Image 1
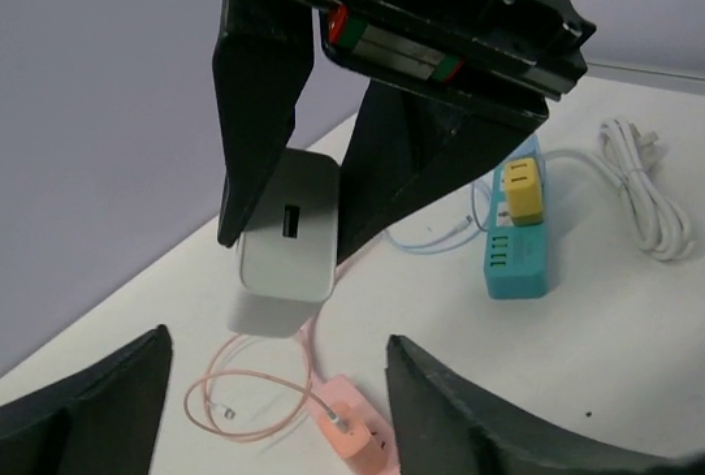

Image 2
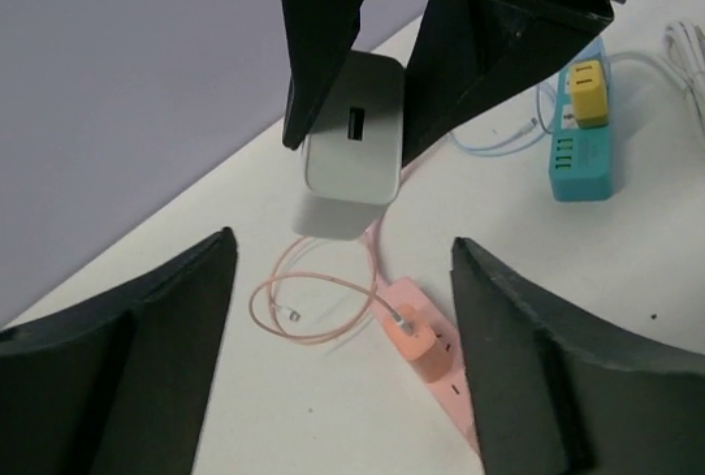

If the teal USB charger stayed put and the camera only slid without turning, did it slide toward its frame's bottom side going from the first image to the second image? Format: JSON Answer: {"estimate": "yes"}
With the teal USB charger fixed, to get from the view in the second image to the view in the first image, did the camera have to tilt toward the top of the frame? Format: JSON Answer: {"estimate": "yes"}
